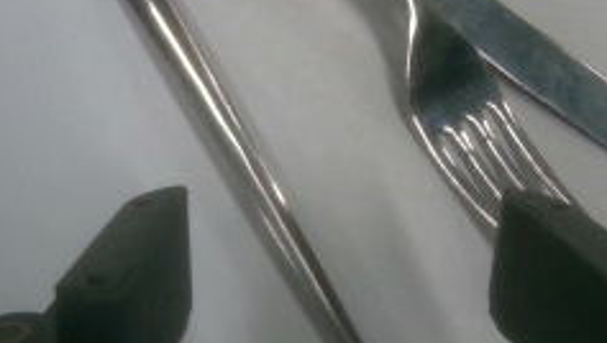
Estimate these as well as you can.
- the spoon at pixel (262, 188) depth (cm): 13.2
- the spoon at pixel (262, 188) / the spot at pixel (249, 183) distance (cm): 0.3
- camera-to-spot at pixel (541, 244) distance (cm): 8.5
- line length the spot at pixel (541, 244) to the spot at pixel (193, 264) (cm): 7.6
